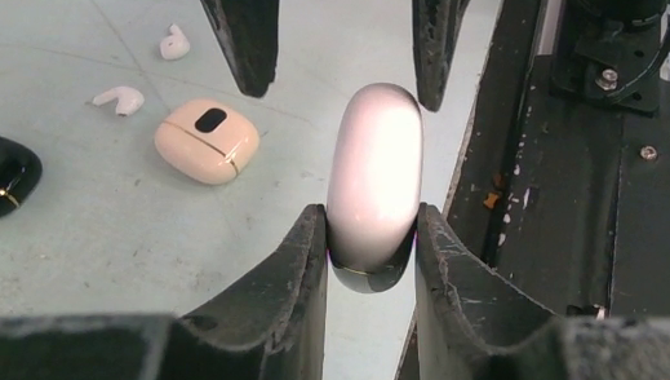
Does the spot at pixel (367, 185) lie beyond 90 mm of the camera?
Yes
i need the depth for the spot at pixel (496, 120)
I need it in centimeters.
35.0 cm
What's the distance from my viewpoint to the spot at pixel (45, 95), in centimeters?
35.4 cm
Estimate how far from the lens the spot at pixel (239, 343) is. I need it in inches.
2.6 in
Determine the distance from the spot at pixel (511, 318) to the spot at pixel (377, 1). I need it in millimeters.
356 mm
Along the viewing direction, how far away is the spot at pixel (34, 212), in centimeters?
31.3 cm
